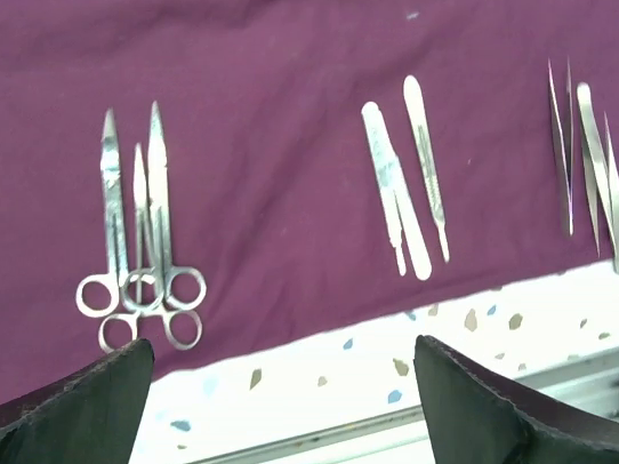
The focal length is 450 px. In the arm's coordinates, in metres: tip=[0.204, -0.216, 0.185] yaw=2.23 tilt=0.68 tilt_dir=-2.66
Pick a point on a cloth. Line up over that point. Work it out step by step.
Cloth: pixel (262, 78)
Where the gripper would land: (260, 263)
Offset right in the image ≈ 0.003 m
Offset up in the image ≈ 0.124 m
Image right, in the arm's axes = (cos(yaw), sin(yaw)) = (cos(2.23), sin(2.23)) = (-0.612, 0.790)
Image up, in the arm's axes = (-sin(yaw), cos(yaw)) = (-0.790, -0.612)
Move = offset right * image right + offset up * image up = 0.003 * (-0.612, 0.790) + 0.124 * (-0.790, -0.612) = (-0.100, -0.074) m
Goal = tip + move = (0.204, -0.216) + (-0.100, -0.074) = (0.104, -0.290) m
Length of the move = sqrt((-0.100)^2 + (-0.074)^2) = 0.124 m
Already lined up (within 0.02 m)? 0.124 >= 0.02, so no
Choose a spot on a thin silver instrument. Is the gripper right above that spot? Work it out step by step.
Thin silver instrument: pixel (411, 88)
Where the gripper would land: (260, 263)
Offset right in the image ≈ 0.107 m
Offset up in the image ≈ 0.122 m
Image right, in the arm's axes = (cos(yaw), sin(yaw)) = (cos(2.23), sin(2.23)) = (-0.612, 0.790)
Image up, in the arm's axes = (-sin(yaw), cos(yaw)) = (-0.790, -0.612)
Move = offset right * image right + offset up * image up = 0.107 * (-0.612, 0.790) + 0.122 * (-0.790, -0.612) = (-0.162, 0.010) m
Goal = tip + move = (0.204, -0.216) + (-0.162, 0.010) = (0.042, -0.206) m
Length of the move = sqrt((-0.162)^2 + 0.010^2) = 0.162 m
Lined up (within 0.02 m)? 0.162 >= 0.02, so no
